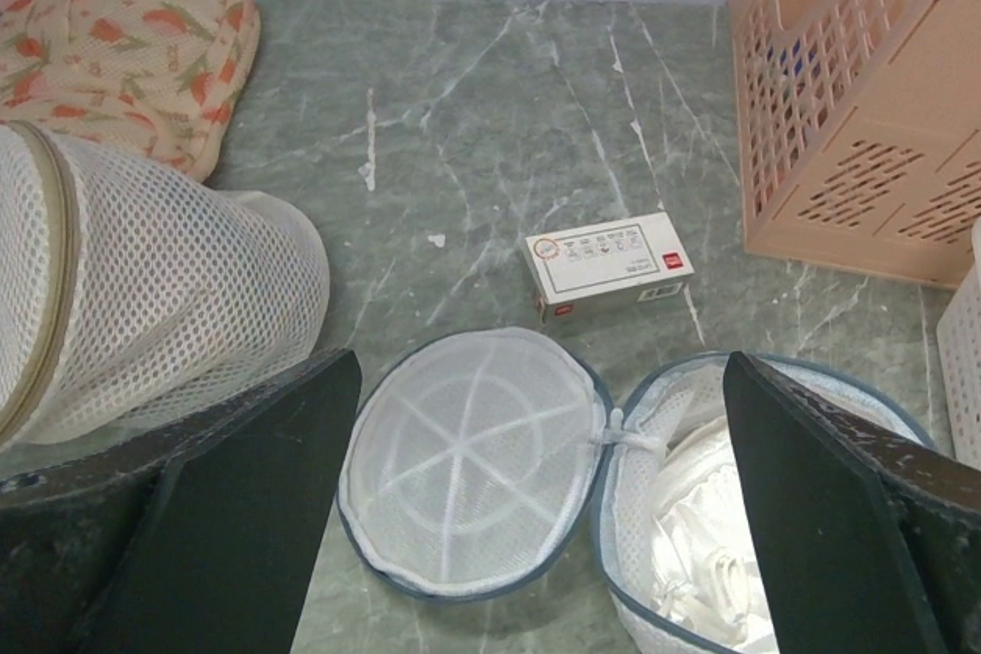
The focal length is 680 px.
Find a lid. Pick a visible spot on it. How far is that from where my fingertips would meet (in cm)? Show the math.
Where the fingertips would meet: pixel (539, 366), depth ≈ 14.9 cm
Lid: pixel (469, 454), depth ≈ 37.0 cm
Ahead = object depth − fingertip depth = 37.0 − 14.9 = 22.1 cm
Right of the fingertips ≈ -4.7 cm
Down from the fingertips ≈ 7.5 cm
Total distance = √(ahead² + right² + down²) = √(22.1² + (-4.7)² + 7.5²) = 23.8 cm
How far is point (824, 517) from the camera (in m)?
0.094
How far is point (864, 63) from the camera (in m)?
0.386
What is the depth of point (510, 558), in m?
0.344
